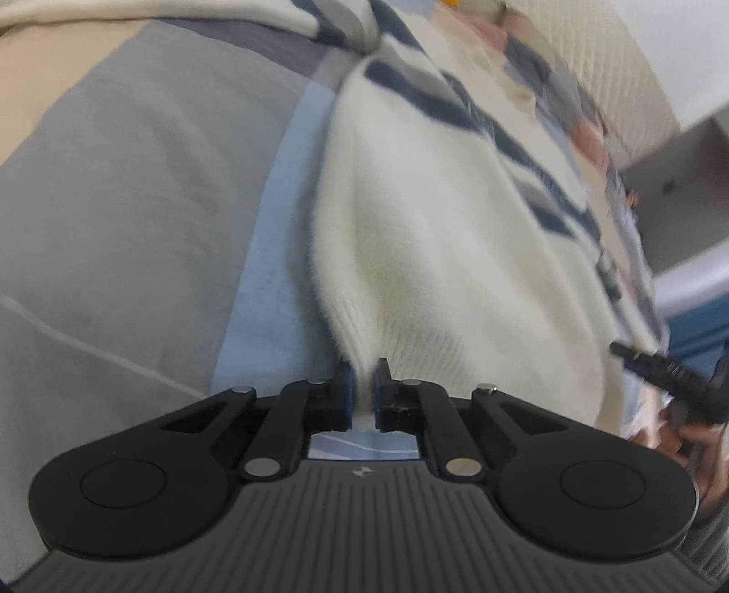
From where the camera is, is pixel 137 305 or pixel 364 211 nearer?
pixel 137 305

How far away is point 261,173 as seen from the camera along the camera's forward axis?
209mm

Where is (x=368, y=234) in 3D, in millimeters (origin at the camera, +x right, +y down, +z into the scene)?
(2, -30, 196)

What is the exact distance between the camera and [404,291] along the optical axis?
18.5 centimetres

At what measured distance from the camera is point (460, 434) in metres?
0.073

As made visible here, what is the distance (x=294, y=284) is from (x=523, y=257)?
217 mm

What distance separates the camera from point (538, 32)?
0.814 meters

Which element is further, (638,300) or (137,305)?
(638,300)

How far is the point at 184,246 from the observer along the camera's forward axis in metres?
0.166

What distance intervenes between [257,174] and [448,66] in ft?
1.259

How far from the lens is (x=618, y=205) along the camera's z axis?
38.73 inches

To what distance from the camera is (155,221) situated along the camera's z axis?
160 mm

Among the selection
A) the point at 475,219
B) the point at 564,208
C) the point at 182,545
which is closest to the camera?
the point at 182,545

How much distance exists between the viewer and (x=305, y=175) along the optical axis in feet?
0.748

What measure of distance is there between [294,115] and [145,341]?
200 millimetres

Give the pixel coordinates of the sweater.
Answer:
(433, 227)

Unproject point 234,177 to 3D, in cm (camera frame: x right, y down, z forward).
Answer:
(-8.2, -7.0, 19.7)

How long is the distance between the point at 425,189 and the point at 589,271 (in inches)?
11.79
